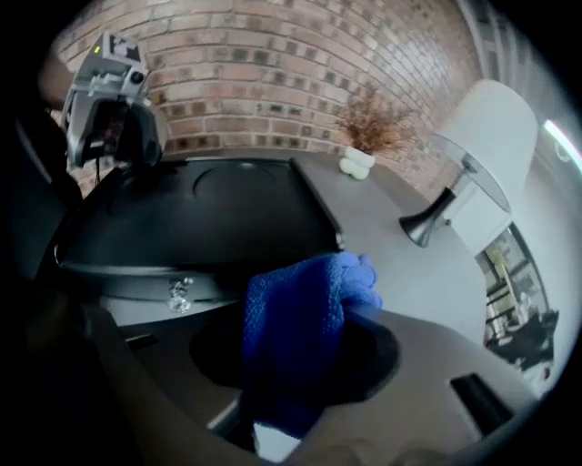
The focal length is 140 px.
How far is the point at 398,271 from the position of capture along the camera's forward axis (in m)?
0.192

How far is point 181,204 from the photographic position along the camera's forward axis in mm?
94

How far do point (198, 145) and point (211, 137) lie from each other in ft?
0.182

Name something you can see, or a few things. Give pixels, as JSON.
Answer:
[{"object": "cloth", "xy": [300, 337]}, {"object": "tray", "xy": [209, 210]}]

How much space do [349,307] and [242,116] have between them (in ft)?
1.943

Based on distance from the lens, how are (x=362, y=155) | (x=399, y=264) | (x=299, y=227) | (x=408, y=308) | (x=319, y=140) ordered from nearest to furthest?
(x=299, y=227) → (x=408, y=308) → (x=399, y=264) → (x=362, y=155) → (x=319, y=140)

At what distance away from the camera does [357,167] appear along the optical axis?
14.31 inches

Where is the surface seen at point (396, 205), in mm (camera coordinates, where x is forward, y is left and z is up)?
(353, -314, 77)

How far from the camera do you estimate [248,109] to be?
1.241ft

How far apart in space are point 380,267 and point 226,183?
23.8 centimetres

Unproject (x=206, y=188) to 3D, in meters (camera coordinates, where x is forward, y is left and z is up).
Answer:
(0.111, 0.078, 0.038)

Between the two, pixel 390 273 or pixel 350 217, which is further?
pixel 350 217

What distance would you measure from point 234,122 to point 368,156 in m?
0.464

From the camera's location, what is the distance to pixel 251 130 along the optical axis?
0.441 metres

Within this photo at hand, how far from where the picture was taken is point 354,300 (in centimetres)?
9.1

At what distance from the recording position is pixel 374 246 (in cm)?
21.8

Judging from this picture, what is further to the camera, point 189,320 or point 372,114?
point 372,114

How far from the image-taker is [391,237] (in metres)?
0.247
